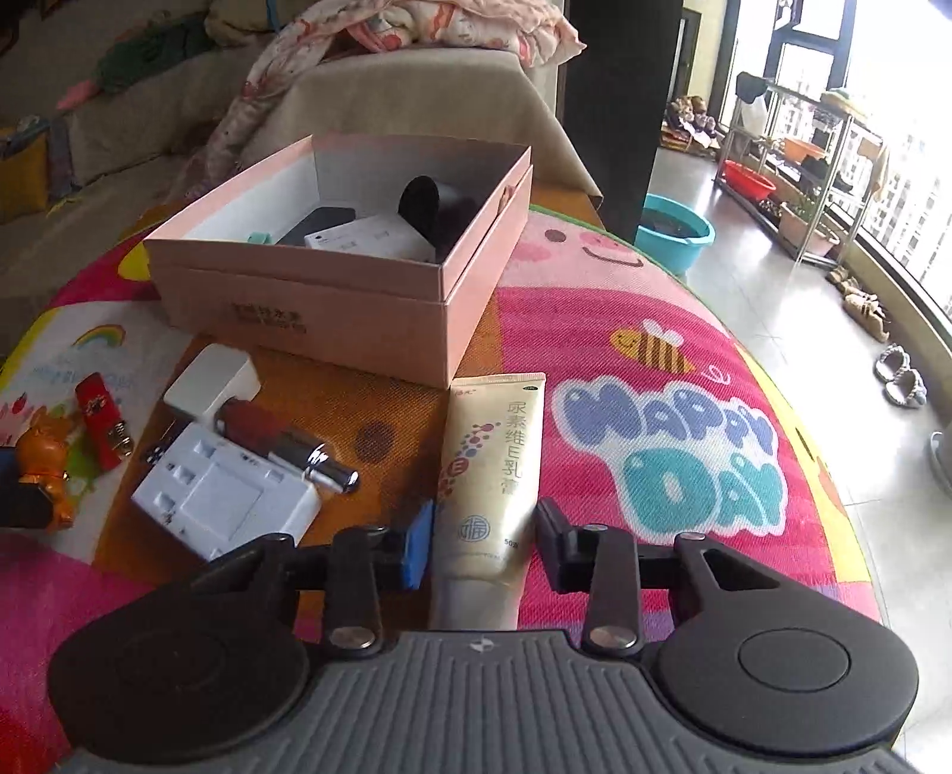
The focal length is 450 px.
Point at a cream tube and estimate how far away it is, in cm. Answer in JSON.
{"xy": [491, 471], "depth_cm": 13.9}
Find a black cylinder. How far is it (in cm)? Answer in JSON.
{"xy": [429, 206], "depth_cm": 27.3}
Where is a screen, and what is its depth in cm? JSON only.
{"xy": [221, 498], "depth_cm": 15.1}
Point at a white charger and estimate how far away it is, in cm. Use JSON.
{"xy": [212, 381], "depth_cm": 18.7}
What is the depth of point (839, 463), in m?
0.876
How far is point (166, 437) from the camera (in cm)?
17.3
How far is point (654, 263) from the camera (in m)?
0.338
